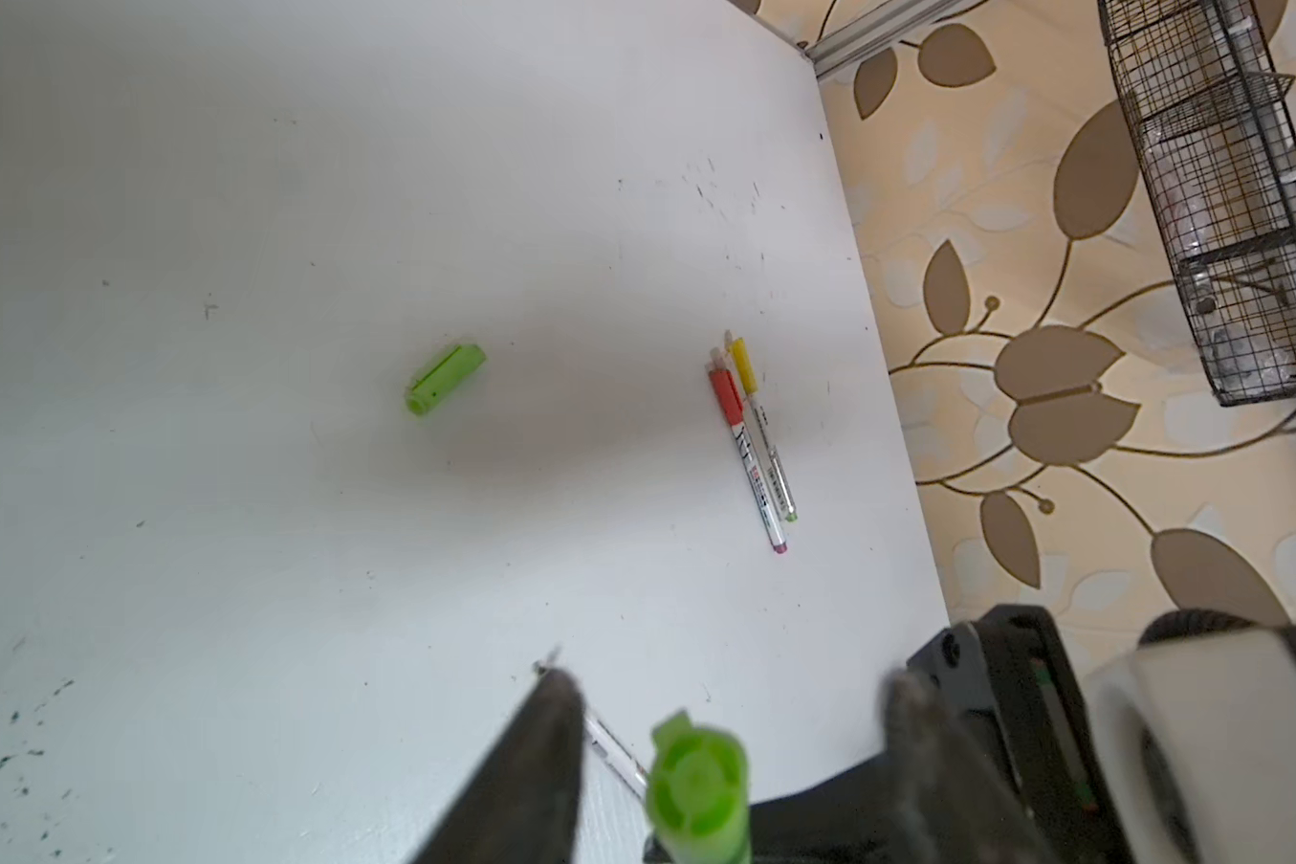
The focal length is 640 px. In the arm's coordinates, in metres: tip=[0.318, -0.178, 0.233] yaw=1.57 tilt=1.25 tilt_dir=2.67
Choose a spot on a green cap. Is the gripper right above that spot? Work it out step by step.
Green cap: at (460, 362)
Where the gripper would land: (200, 728)
Offset right in the image ≈ 0.047 m
Offset up in the image ≈ 0.140 m
Image right, in the arm's axes = (cos(yaw), sin(yaw)) = (cos(1.57), sin(1.57)) = (0.001, 1.000)
Image up, in the arm's axes = (-sin(yaw), cos(yaw)) = (-1.000, 0.001)
Move = offset right × image right + offset up × image up = 0.047 × (0.001, 1.000) + 0.140 × (-1.000, 0.001) = (-0.140, 0.047) m
Goal = tip + move = (0.318, -0.178) + (-0.140, 0.047) = (0.178, -0.131) m
Distance to move = √((-0.140)² + 0.047²) = 0.148 m
Lined up (within 0.02 m)? 0.148 ≥ 0.02, so no
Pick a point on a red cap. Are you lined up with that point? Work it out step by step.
Red cap: at (721, 378)
Where the gripper would land: (200, 728)
Offset right in the image ≈ 0.241 m
Offset up in the image ≈ 0.212 m
Image right, in the arm's axes = (cos(yaw), sin(yaw)) = (cos(1.57), sin(1.57)) = (0.001, 1.000)
Image up, in the arm's axes = (-sin(yaw), cos(yaw)) = (-1.000, 0.001)
Move = offset right × image right + offset up × image up = 0.241 × (0.001, 1.000) + 0.212 × (-1.000, 0.001) = (-0.212, 0.241) m
Goal = tip + move = (0.318, -0.178) + (-0.212, 0.241) = (0.106, 0.063) m
Distance to move = √((-0.212)² + 0.241²) = 0.321 m
Lined up (within 0.02 m)? 0.321 ≥ 0.02, so no
